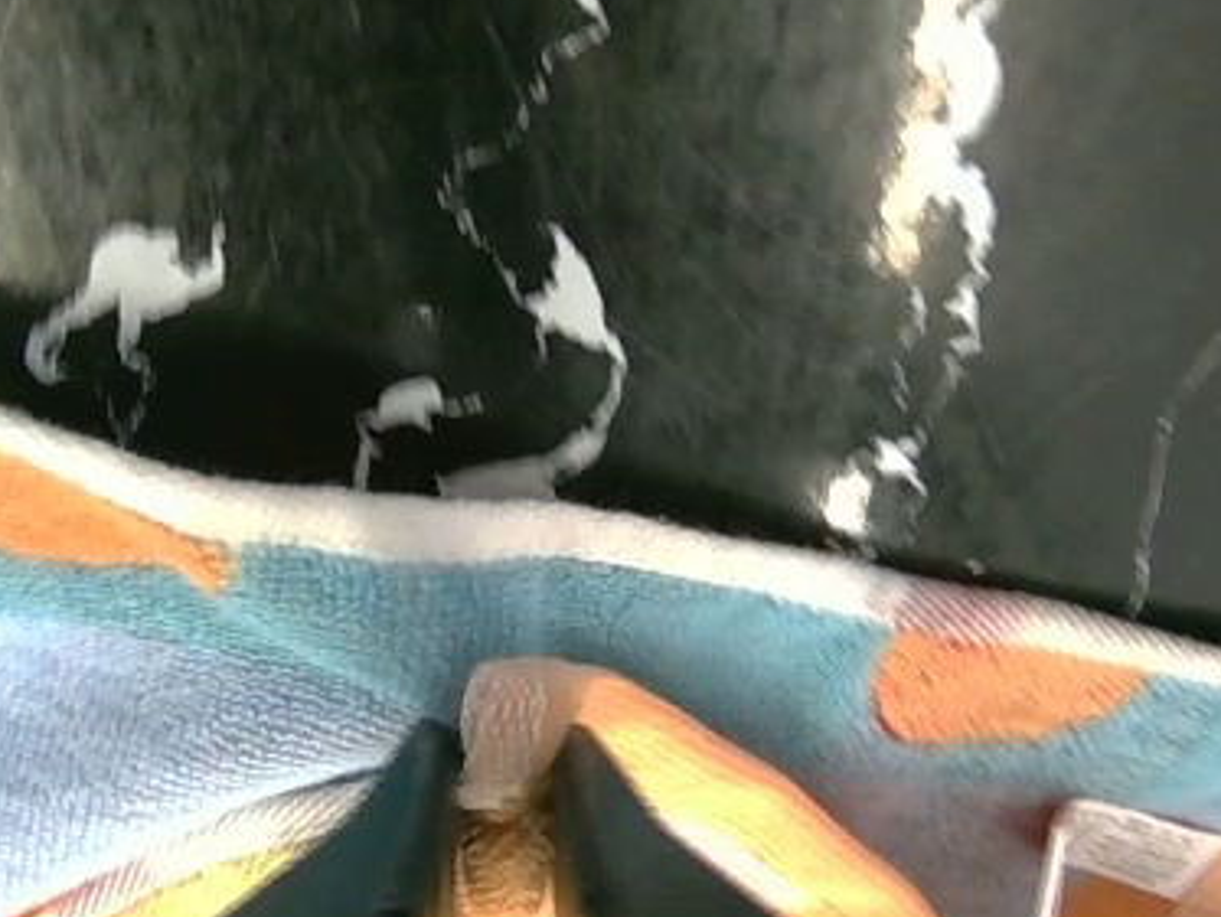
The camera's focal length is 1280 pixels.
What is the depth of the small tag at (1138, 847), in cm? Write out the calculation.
Real span ≈ 2.7 cm
Endpoints: (1047, 868), (1209, 832)
Apparent span = √((1209 - 1047)² + (868 - 832)²) = 166 px
Distance = focal length × real span / apparent span = 1280 × 2.7 / 166 = 20.8 cm
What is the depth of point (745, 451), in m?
0.144
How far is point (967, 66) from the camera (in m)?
0.114
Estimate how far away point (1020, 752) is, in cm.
18.5
